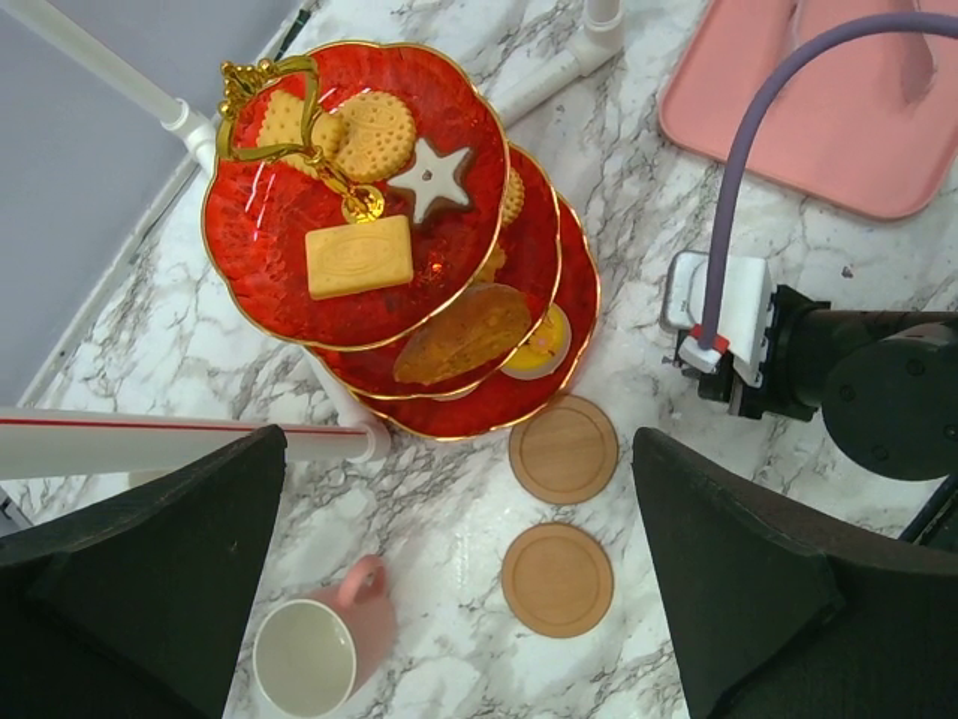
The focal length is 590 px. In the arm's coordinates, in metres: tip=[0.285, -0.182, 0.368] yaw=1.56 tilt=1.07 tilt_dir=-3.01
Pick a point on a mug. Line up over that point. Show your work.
Mug: pixel (321, 643)
Where the gripper would land: (577, 461)
Offset right in the image ≈ -0.212 m
Offset up in the image ≈ -0.149 m
Image right, in the arm's axes = (cos(yaw), sin(yaw)) = (cos(1.56), sin(1.56)) = (0.011, 1.000)
Image up, in the arm's axes = (-sin(yaw), cos(yaw)) = (-1.000, 0.011)
Move = offset right · image right + offset up · image up = -0.212 · (0.011, 1.000) + (-0.149) · (-1.000, 0.011) = (0.147, -0.214) m
New position = tip + move = (0.285, -0.182) + (0.147, -0.214) = (0.432, -0.396) m
Distance to move = √(0.147² + (-0.214)²) = 0.260 m
Lined up to begin with (within 0.02 m)? 0.260 ≥ 0.02, so no
